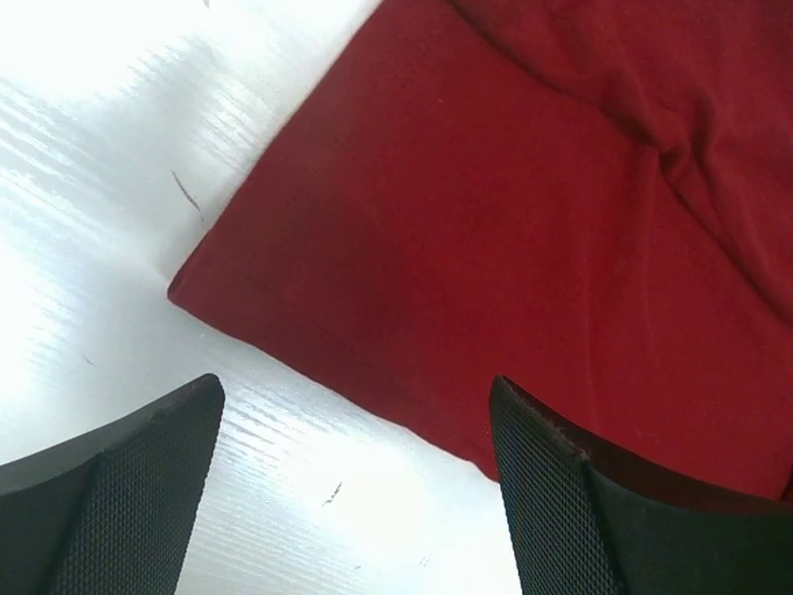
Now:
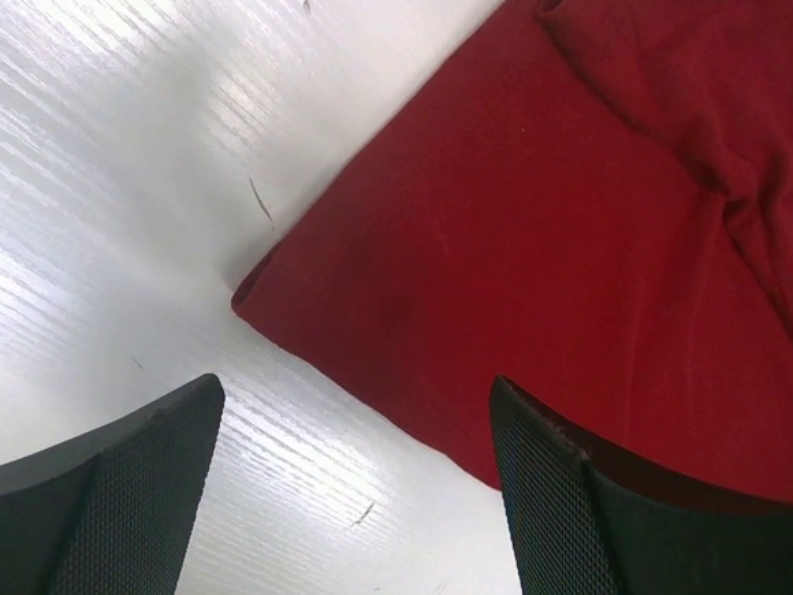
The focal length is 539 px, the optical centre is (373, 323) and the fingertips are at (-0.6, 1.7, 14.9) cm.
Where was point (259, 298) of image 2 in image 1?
[195, 286]
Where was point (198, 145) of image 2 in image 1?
[119, 145]
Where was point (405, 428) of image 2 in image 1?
[362, 405]
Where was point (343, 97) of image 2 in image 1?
[254, 88]
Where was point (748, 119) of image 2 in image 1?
[668, 70]
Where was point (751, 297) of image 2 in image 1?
[701, 247]
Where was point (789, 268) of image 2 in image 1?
[735, 215]
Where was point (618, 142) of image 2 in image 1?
[539, 104]
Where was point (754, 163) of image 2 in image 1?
[680, 113]
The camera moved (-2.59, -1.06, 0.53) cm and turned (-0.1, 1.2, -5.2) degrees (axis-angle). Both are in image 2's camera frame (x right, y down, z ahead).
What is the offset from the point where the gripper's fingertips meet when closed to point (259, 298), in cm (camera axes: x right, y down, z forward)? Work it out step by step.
Match in image 1: (195, 286)
Lens distortion: small
Without the rotation = (195, 286) rotated by (0.1, -1.2, 5.2) degrees = (187, 268)
Disparity in x = 187 - 259 = -72 px
Pixels from centre = 187 - 373 = -186 px
Depth = (focal length × move right - pixels from centre × move ahead) / disparity = (539 × (-2.59) - (-186) × 0.53) / (-72) = (-1396.01 - (-98.58)) / (-72) = -1297.43 / (-72) = 18.0 cm
Right of the camera = (x - centre x) × depth / focal length = (259 - 373) × 18.0 / 539 = -3.8 cm
Down from the camera = (y - centre y) × depth / focal length = (298 - 323) × 18.0 / 539 = -0.8 cm
Offset = (right, down, depth) - fingertips = (-3.8, -0.8, 18.0) - (-0.6, 1.7, 14.9) = (-3.2, -2.5, 3.1) cm
Between the fingers? no
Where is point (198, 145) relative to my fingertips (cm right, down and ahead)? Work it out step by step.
Match in image 1: (119, 145)
Lens distortion: small
Without the rotation = (119, 145) rotated by (0.1, -1.2, 5.2) degrees = (122, 119)
Disparity in x = 122 - 198 = -76 px
Pixels from centre = 122 - 373 = -251 px
Depth = (focal length × move right - pixels from centre × move ahead) / disparity = (539 × (-2.59) - (-251) × 0.53) / (-76) = (-1396.01 - (-133.03)) / (-76) = -1262.98 / (-76) = 16.6 cm
Right of the camera = (x - centre x) × depth / focal length = (198 - 373) × 16.6 / 539 = -5.4 cm
Down from the camera = (y - centre y) × depth / focal length = (145 - 323) × 16.6 / 539 = -5.5 cm
Offset = (right, down, depth) - fingertips = (-5.4, -5.5, 16.6) - (-0.6, 1.7, 14.9) = (-4.8, -7.2, 1.7) cm
Between the fingers? no
